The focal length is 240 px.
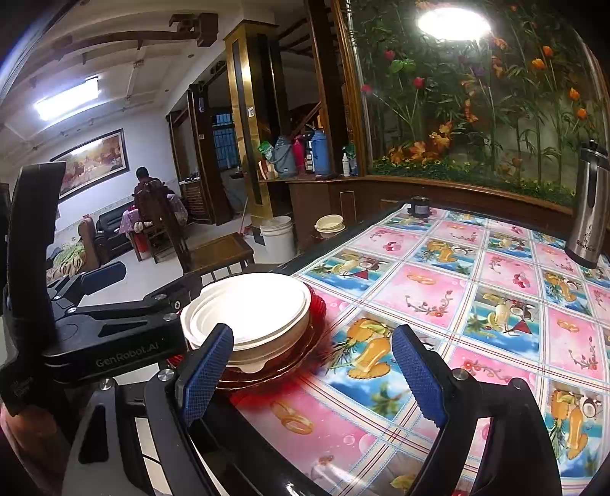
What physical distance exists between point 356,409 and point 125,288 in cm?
298.5

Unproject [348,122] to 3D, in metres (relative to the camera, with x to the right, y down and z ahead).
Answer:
(0.301, -1.129, 1.638)

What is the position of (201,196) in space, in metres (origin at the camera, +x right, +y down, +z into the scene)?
(-1.952, -1.177, 3.751)

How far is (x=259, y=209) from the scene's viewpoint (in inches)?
95.46

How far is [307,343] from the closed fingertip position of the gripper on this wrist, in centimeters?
10.6

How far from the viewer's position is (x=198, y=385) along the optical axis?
0.070 m

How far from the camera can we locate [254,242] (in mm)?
2721

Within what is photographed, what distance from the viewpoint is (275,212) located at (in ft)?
7.607

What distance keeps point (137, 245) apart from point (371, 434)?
149.82 inches

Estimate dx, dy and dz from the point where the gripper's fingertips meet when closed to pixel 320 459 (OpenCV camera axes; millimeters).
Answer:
(7, 132, 18)

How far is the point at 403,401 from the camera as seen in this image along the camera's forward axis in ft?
0.622

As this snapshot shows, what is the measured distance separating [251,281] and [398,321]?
206 mm

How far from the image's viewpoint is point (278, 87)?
191.3 centimetres

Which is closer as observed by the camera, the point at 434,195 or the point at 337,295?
the point at 337,295

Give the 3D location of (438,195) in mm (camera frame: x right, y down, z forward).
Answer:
(774, -404, 1239)

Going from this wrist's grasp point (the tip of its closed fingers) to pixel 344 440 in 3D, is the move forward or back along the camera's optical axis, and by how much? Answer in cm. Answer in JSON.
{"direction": "forward", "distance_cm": 3.4}

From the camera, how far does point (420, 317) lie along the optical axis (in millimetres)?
292

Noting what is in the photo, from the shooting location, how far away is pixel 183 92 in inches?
113.00

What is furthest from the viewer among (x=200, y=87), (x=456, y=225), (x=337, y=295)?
(x=200, y=87)

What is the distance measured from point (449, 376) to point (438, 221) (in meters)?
0.643

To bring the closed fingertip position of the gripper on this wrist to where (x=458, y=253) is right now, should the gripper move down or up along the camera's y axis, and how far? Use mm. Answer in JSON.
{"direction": "up", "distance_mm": 56}

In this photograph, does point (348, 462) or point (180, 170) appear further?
point (180, 170)

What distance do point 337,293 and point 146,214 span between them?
3184 mm

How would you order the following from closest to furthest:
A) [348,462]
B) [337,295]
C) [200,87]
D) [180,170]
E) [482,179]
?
[348,462] < [337,295] < [482,179] < [200,87] < [180,170]

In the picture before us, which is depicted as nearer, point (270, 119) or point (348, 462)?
point (348, 462)

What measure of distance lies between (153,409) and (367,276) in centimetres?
38.6

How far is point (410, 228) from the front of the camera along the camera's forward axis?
1.893ft
